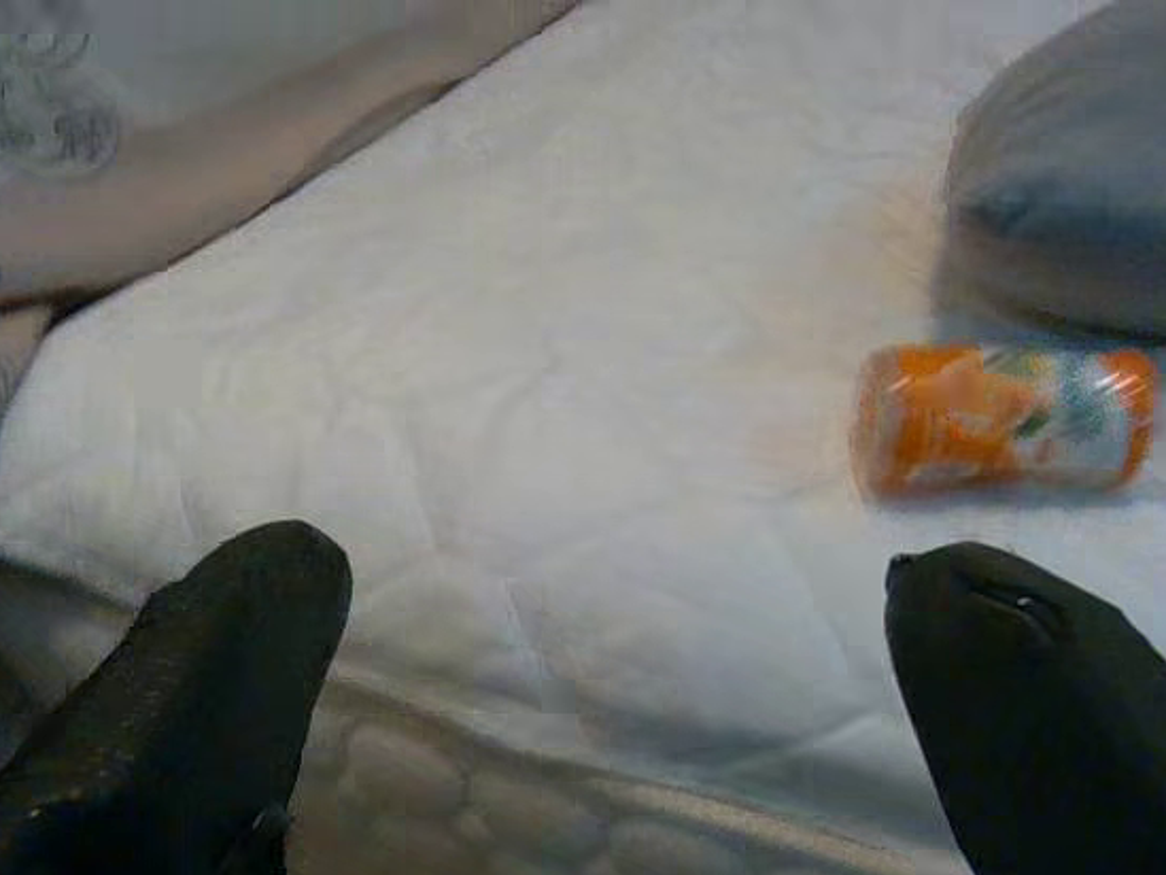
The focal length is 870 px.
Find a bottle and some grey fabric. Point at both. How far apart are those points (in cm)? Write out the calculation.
Bottle: pixel (950, 415), depth ≈ 33.1 cm
Grey fabric: pixel (1086, 158), depth ≈ 33.7 cm
Gap across the image ≈ 11.6 cm
Depth gap = 33.7 - 33.1 = 0.6 cm
Straight-line distance = sqrt(gap across the image^2 + depth gap^2) = sqrt(11.6^2 + 0.6^2) = 11.6 cm
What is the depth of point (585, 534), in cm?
38.3
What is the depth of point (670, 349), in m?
0.47
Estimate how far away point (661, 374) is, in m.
0.46
